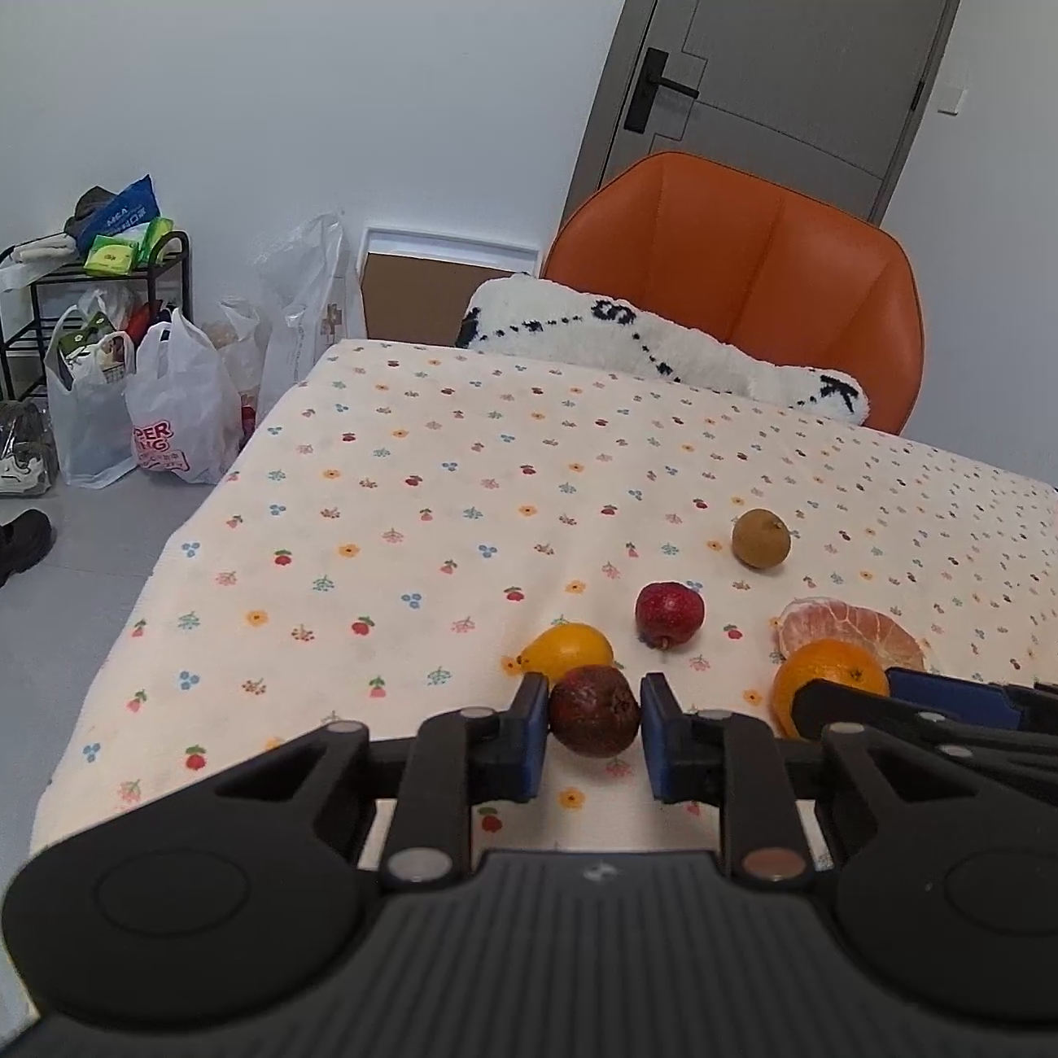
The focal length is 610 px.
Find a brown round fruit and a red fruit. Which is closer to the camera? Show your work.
Brown round fruit: at (761, 539), depth ~ 26.3 cm
Red fruit: at (669, 613), depth ~ 21.1 cm
Comparison: 21.1 < 26.3
Closer to the camera: red fruit
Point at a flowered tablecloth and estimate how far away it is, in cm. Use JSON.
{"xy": [411, 505], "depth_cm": 24.4}
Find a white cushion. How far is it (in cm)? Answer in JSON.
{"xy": [655, 343], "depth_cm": 64.1}
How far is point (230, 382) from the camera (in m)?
1.129
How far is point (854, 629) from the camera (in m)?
0.229
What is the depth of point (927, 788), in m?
0.077
